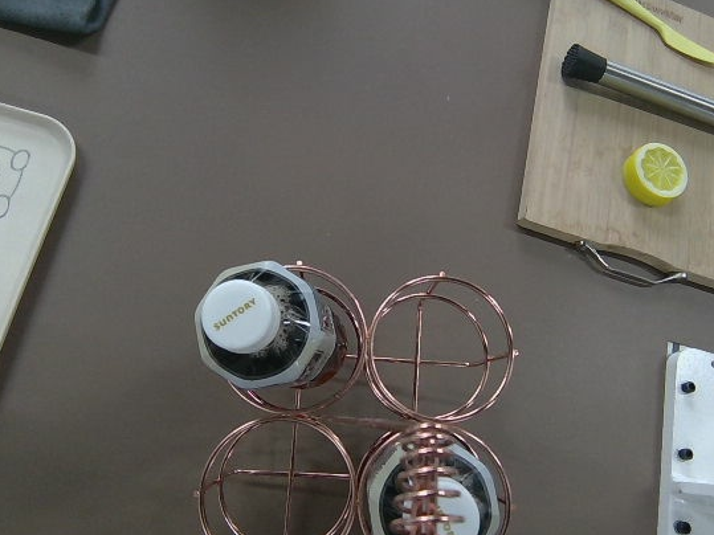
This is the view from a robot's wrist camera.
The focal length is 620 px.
What distance separates the spot at (207,391) from the camera? Roughly is fine. Use a full sentence.
Answer: The distance from the camera to the spot at (207,391) comes out to 47 centimetres.
how far between the spot at (527,290) and the spot at (423,354)
Roughly is fine. Use a full sentence.
Answer: The segment joining the spot at (527,290) and the spot at (423,354) has a length of 12 centimetres.
What distance separates the spot at (612,62) from the camera? Roughly is fine. Use a full sentence.
Answer: In camera coordinates, the spot at (612,62) has a depth of 61 centimetres.
How far from the camera would you say the spot at (423,354) is? Roughly is fine. Use a full sentence.
Answer: The spot at (423,354) sits 52 centimetres from the camera.
